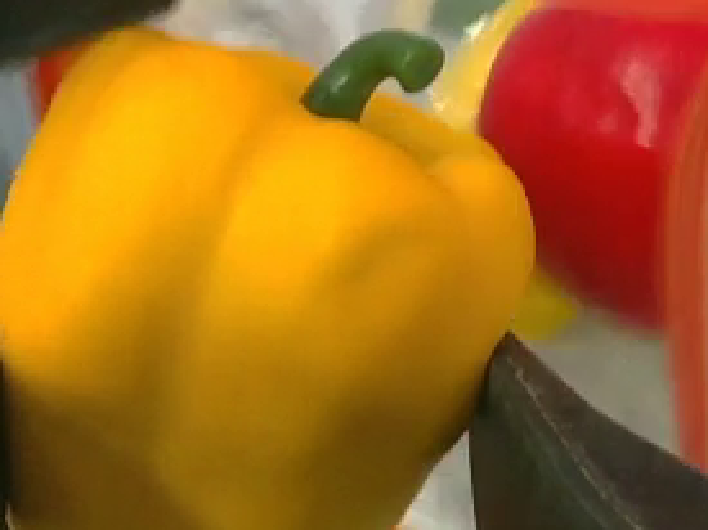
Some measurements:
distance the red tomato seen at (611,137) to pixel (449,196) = 5.0 cm
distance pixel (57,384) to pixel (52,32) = 4.7 cm
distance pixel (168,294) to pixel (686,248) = 9.3 cm
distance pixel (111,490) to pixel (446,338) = 4.6 cm
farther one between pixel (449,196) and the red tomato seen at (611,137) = the red tomato seen at (611,137)
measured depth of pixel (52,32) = 13.1 cm
